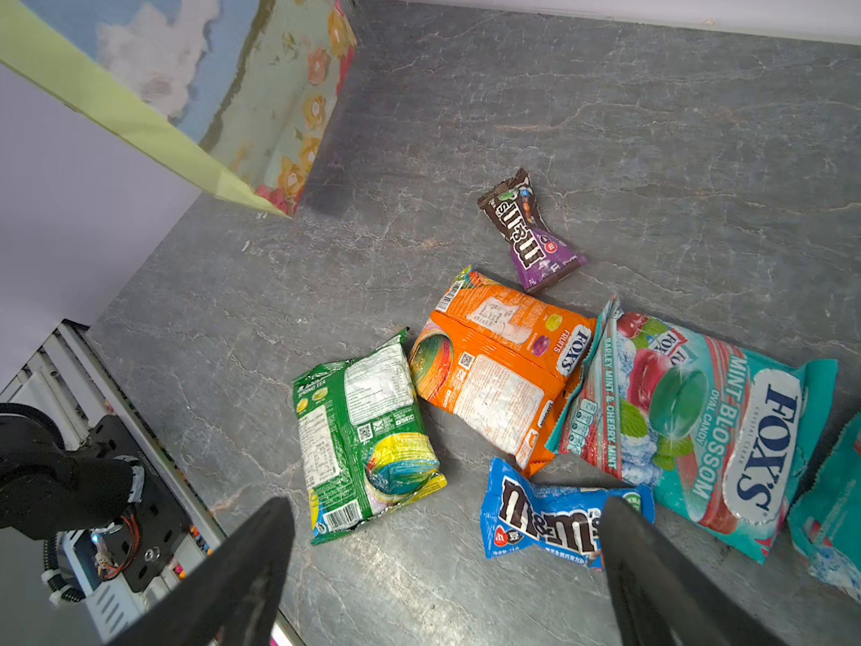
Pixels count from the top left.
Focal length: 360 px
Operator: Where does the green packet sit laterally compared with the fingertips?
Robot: 6 centimetres left, roughly.
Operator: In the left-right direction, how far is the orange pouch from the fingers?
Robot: That's 5 centimetres right.
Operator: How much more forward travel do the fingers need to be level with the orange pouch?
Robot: The orange pouch is 19 centimetres ahead.
